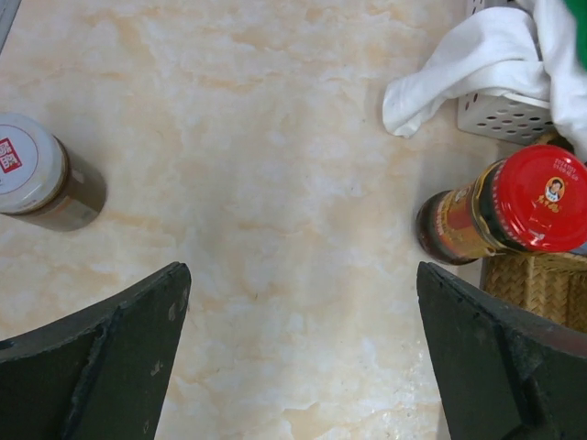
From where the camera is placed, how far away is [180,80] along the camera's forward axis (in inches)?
14.26

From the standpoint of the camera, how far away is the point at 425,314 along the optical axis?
0.138 m

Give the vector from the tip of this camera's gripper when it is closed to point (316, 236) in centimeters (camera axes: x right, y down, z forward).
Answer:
(1.7, -0.4, 20.0)

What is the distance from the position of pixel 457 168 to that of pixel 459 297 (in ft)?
0.973

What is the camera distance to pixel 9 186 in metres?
0.238

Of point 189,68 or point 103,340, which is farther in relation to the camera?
point 189,68

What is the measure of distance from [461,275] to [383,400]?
0.130m

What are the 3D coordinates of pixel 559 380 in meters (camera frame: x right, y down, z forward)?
(0.045, 0.027, 0.066)

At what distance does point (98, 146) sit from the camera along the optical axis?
0.344 metres

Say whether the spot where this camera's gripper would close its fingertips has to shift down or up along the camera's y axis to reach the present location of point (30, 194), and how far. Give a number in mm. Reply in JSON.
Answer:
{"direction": "up", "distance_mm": 35}

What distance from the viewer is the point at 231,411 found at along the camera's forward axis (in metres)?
0.317

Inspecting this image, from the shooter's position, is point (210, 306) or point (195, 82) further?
point (195, 82)

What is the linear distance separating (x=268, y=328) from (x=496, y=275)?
199 mm

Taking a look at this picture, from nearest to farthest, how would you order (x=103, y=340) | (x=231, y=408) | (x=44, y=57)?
1. (x=103, y=340)
2. (x=231, y=408)
3. (x=44, y=57)

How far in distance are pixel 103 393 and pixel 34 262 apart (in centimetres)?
29.0

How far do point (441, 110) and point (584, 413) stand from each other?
365 mm

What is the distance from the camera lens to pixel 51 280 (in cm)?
32.1

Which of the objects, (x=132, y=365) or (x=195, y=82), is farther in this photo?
(x=195, y=82)

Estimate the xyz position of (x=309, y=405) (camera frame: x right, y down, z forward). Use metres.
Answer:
(0.013, 0.152, 0.323)

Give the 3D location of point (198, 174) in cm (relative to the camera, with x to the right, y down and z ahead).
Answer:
(-8.3, -4.0, 34.8)

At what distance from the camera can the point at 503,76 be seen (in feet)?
0.949

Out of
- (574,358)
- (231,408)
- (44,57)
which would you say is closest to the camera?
(574,358)

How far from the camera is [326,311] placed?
0.338 metres

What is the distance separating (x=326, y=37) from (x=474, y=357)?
358mm

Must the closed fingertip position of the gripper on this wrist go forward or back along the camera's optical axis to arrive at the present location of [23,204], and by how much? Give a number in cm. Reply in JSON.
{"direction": "forward", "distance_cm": 9.3}

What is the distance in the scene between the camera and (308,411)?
322 millimetres

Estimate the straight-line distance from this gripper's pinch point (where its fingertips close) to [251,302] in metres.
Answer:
0.194
